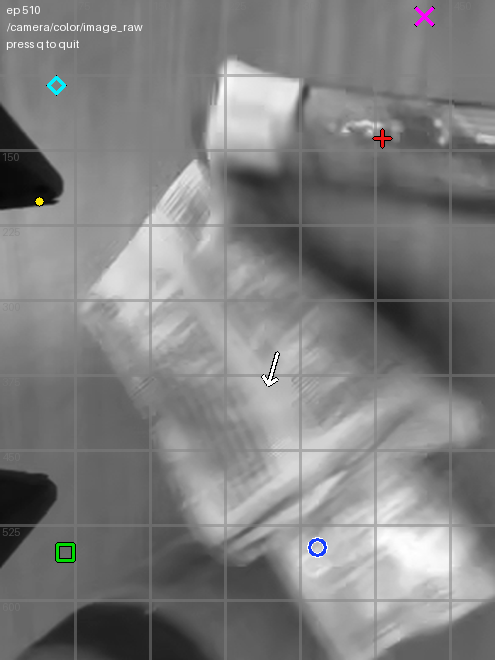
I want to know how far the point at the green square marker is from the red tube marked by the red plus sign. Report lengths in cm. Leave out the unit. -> 20.9
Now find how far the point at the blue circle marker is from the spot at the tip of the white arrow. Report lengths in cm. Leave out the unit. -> 4.9
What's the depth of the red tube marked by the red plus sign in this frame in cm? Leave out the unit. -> 15.8
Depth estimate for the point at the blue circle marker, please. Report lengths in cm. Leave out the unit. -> 15.2
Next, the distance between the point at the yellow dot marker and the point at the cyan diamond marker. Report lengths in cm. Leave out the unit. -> 16.2
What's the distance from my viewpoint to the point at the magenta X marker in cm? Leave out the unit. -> 16.6
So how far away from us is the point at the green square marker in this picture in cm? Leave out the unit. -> 23.8
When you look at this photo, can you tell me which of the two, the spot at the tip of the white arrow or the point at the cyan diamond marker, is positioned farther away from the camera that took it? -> point at the cyan diamond marker
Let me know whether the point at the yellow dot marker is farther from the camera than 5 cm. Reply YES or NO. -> YES
